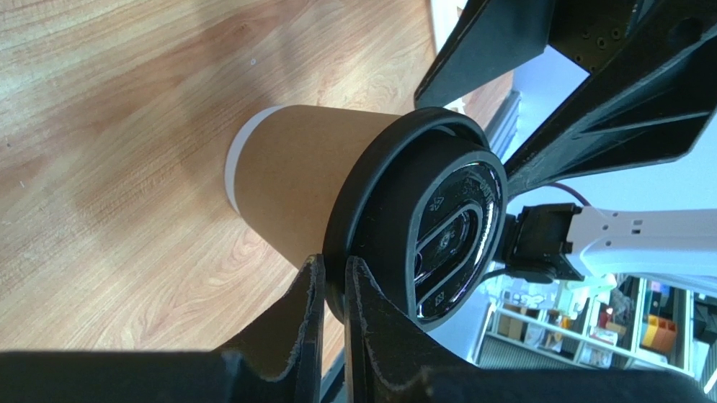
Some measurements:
**Question:** How much distance separates the camera from point (378, 16), in m?
**Answer:** 0.307 meters

**Question:** depth from camera for point (207, 37)
[m]
**Answer:** 0.185 meters

**Question:** Find the distance between point (109, 342) and the camera. [m]
**Answer:** 0.176 meters

**Question:** Compared with point (213, 283), is point (679, 31) farther from the camera? True or false?
**Answer:** false

**Question:** What's the range from the camera to point (265, 175), in m?
**Answer:** 0.183 meters

**Question:** Based on this photo, what's the distance between point (605, 239) and point (207, 37), in m?
**Answer:** 0.445 meters

**Question:** Distance of point (109, 342) relative to point (679, 31), in m?
**Answer:** 0.227 meters

